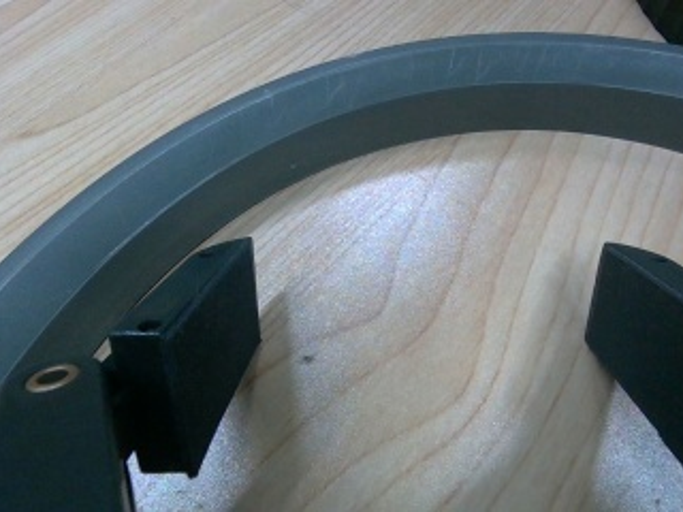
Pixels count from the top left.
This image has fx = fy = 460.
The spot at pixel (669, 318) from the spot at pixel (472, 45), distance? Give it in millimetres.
78 mm

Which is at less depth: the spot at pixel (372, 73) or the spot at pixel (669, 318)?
the spot at pixel (669, 318)

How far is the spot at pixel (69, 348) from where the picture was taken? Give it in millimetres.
96 mm

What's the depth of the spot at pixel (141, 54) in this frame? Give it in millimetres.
150 mm

